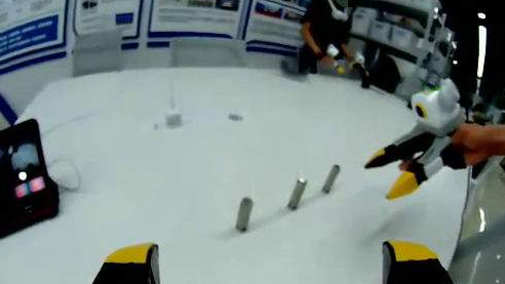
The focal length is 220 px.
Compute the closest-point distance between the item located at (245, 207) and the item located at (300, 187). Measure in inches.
3.2
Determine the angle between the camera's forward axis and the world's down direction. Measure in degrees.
60
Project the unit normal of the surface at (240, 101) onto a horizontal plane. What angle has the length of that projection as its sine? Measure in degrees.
0
